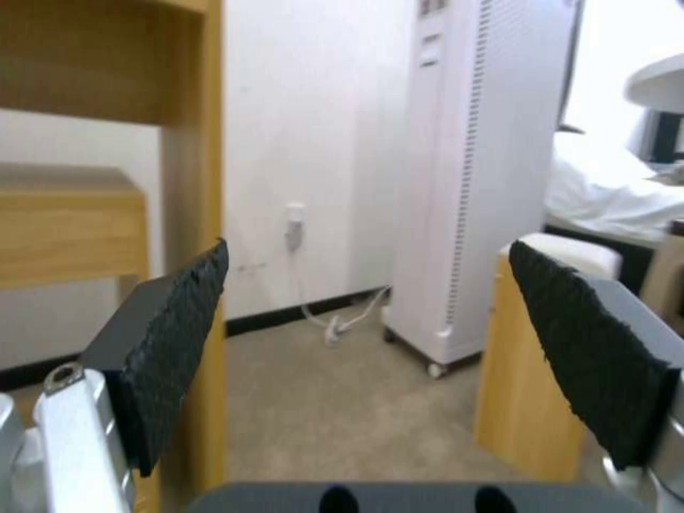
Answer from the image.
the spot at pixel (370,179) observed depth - 1.66 m
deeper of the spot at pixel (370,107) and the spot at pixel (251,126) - The spot at pixel (370,107)
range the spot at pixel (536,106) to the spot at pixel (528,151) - 0.11 m
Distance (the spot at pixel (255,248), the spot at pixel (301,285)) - 0.26 m
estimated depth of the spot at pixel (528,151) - 1.21 m
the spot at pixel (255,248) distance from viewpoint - 1.38 m
